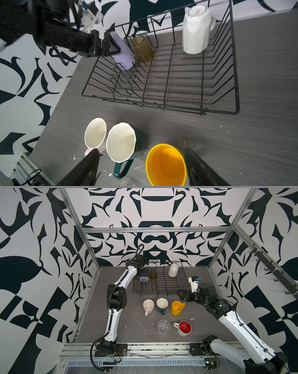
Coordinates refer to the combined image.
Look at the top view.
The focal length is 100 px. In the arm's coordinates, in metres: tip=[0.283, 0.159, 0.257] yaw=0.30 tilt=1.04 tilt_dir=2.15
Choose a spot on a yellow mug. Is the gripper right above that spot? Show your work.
Yellow mug: at (166, 164)
Where the gripper would land: (177, 155)
Gap right in the picture ≈ -0.034 m
Gap up in the picture ≈ -0.020 m
Picture right, in the arm's axes = (cos(yaw), sin(yaw)) = (cos(0.30), sin(0.30)) = (0.955, 0.296)
Picture up, in the arm's axes = (-sin(yaw), cos(yaw)) = (-0.296, 0.955)
Move = gap right × picture right + gap up × picture up = -0.034 × (0.955, 0.296) + (-0.020) × (-0.296, 0.955) = (-0.027, -0.029) m
Target = tip + move = (0.283, 0.159) + (-0.027, -0.029) = (0.256, 0.130) m
Distance to move = √((-0.027)² + (-0.029)²) = 0.040 m
Lined up (within 0.02 m)? 0.040 ≥ 0.02, so no
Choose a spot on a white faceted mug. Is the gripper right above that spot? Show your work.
White faceted mug: at (196, 31)
Where the gripper would land: (177, 155)
Gap right in the picture ≈ 0.114 m
Gap up in the picture ≈ 0.290 m
Picture right, in the arm's axes = (cos(yaw), sin(yaw)) = (cos(0.30), sin(0.30)) = (0.955, 0.296)
Picture up, in the arm's axes = (-sin(yaw), cos(yaw)) = (-0.296, 0.955)
Move = gap right × picture right + gap up × picture up = 0.114 × (0.955, 0.296) + 0.290 × (-0.296, 0.955) = (0.023, 0.311) m
Target = tip + move = (0.283, 0.159) + (0.023, 0.311) = (0.306, 0.470) m
Distance to move = √(0.023² + 0.311²) = 0.312 m
Lined up (within 0.02 m)? 0.312 ≥ 0.02, so no
